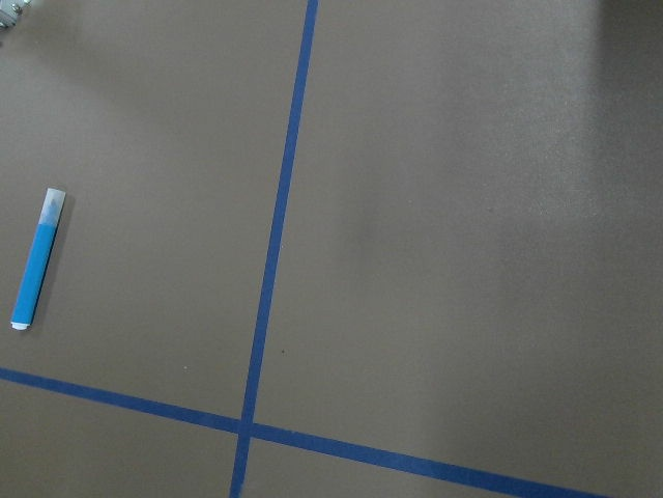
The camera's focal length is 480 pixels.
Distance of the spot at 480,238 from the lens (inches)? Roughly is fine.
About 12 in
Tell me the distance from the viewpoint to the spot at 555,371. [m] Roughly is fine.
About 0.28 m
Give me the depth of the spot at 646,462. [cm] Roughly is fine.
About 26 cm
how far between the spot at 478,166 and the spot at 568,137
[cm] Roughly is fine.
About 6 cm
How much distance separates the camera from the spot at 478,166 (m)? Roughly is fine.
About 0.32 m
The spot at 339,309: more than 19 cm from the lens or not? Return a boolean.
True
